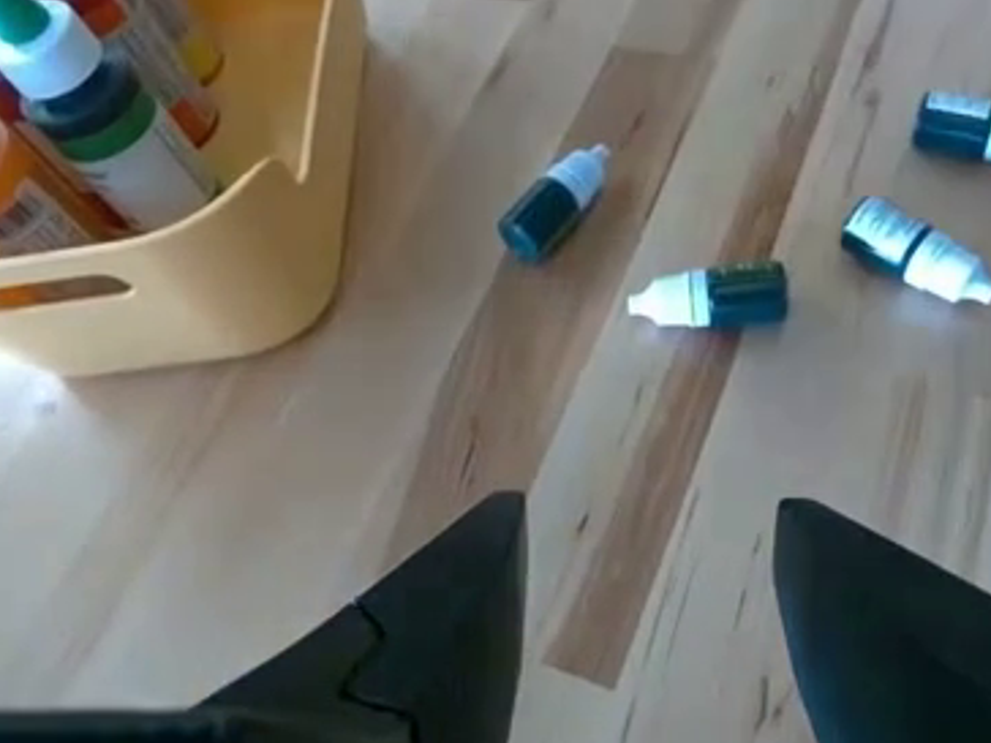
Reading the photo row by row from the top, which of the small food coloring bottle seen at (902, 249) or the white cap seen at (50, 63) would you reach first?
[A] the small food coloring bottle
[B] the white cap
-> B
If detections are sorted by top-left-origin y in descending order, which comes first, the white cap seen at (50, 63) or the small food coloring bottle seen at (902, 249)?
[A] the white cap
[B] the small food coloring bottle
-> B
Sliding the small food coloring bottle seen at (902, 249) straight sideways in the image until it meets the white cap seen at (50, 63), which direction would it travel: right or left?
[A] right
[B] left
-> B
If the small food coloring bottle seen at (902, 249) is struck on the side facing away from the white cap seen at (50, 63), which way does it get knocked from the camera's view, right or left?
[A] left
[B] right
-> A
